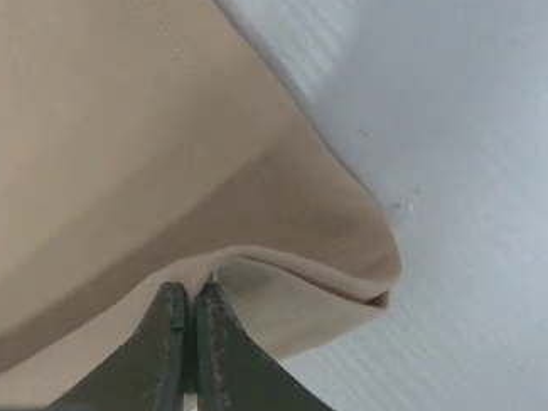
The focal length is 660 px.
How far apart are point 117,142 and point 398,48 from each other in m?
0.088

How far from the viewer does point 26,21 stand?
19.5 cm

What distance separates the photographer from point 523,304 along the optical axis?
0.188 meters

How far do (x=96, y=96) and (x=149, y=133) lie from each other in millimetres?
20

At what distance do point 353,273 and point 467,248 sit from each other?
0.032 metres

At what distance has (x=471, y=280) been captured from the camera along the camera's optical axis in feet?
0.622

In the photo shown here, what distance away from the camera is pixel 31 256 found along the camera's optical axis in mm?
232

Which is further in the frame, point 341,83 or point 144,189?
point 144,189

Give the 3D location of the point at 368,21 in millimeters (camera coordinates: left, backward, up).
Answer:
(-23, -169, 46)

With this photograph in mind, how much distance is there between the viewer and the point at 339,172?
0.187m

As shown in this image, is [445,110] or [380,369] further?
[380,369]

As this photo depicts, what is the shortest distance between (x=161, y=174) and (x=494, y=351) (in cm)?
11.1

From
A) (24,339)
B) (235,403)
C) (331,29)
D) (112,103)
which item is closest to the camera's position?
(235,403)

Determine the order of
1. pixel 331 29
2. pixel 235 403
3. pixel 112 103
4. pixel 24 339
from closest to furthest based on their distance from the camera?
pixel 235 403, pixel 331 29, pixel 112 103, pixel 24 339

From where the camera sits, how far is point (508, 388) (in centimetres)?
19.9

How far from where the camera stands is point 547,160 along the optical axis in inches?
6.74

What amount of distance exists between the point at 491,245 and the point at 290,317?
5.7 cm

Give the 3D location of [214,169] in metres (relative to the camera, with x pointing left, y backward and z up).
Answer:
(0.018, -0.197, 0.011)

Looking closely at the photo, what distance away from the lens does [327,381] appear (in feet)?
0.711

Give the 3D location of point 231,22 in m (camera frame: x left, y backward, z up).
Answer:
(0.012, -0.179, 0.049)

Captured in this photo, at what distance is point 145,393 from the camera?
0.083m

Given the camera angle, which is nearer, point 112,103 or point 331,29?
point 331,29

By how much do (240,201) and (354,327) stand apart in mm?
51
